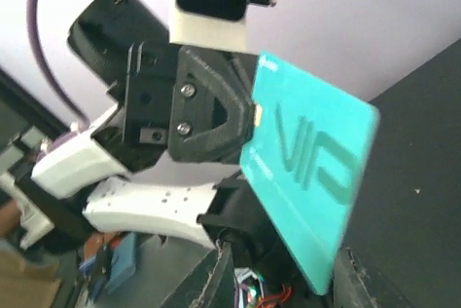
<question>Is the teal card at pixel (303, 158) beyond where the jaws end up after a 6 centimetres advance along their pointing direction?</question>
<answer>no</answer>
